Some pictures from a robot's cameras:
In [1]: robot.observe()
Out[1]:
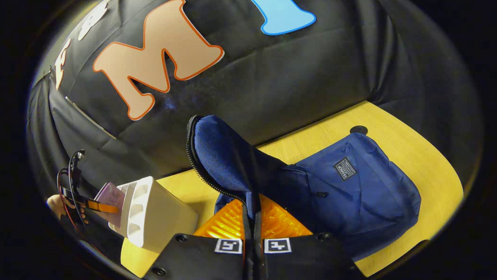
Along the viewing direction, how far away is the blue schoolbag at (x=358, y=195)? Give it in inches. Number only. 7.6
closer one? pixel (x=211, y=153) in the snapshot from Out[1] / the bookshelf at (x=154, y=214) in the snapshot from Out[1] pixel (x=211, y=153) in the snapshot from Out[1]
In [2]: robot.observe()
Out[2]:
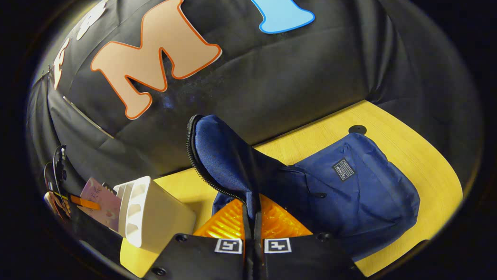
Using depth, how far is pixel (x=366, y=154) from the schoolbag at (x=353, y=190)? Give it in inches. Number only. 3.4
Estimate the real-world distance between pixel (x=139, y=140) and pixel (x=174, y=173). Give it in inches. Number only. 8.6
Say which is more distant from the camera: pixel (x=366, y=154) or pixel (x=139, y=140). pixel (x=139, y=140)
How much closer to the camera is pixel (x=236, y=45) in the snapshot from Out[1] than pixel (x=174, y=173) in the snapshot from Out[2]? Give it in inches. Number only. 10.6
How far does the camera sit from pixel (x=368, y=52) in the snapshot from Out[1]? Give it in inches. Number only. 10.5
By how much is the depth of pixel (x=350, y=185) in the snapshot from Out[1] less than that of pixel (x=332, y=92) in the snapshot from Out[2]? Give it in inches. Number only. 5.8
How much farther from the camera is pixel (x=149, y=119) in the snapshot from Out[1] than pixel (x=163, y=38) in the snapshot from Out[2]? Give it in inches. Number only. 5.3
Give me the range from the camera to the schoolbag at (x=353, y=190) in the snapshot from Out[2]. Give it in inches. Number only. 8.1
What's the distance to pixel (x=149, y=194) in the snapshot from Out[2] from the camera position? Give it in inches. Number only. 9.7
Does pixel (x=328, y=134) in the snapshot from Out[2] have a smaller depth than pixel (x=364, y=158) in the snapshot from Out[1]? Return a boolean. false
